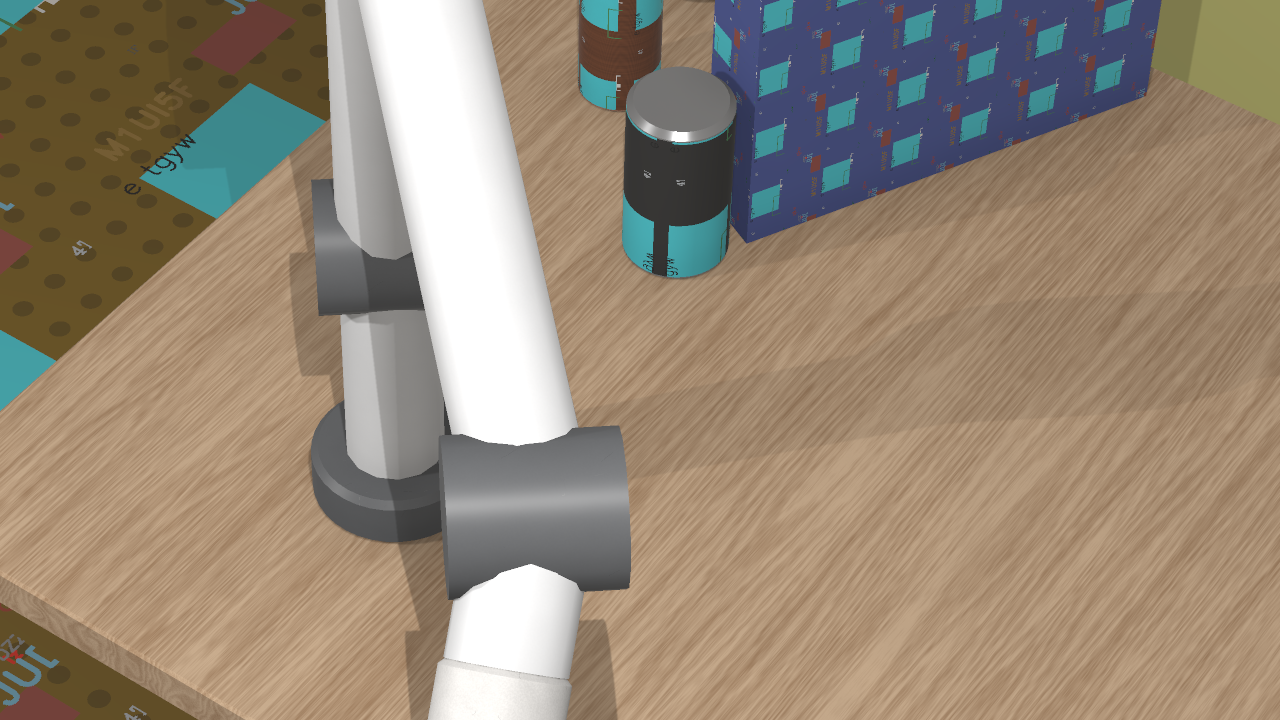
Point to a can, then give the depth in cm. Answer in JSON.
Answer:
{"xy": [678, 171], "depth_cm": 222.8}

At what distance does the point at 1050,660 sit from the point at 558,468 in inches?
21.34

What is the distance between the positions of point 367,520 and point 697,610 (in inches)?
7.66

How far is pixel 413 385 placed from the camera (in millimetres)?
2080

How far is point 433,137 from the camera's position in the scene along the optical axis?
5.538 feet

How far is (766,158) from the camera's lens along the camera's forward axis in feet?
7.46

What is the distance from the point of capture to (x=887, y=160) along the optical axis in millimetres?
2335

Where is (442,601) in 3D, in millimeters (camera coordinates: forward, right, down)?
(2115, -112, 136)

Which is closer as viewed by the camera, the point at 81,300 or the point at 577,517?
the point at 577,517

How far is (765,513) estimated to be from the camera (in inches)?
85.33

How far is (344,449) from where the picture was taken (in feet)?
7.04

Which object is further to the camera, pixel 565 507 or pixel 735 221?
pixel 735 221

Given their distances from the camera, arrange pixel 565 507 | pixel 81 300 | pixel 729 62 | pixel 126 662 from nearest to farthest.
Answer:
pixel 565 507
pixel 126 662
pixel 729 62
pixel 81 300

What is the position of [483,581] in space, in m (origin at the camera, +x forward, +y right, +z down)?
(1.644, -0.069, 0.097)

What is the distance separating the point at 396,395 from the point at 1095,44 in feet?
1.81

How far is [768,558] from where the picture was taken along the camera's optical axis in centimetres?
214.4

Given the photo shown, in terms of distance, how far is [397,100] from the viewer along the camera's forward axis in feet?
5.58

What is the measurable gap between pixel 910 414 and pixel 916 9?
245mm
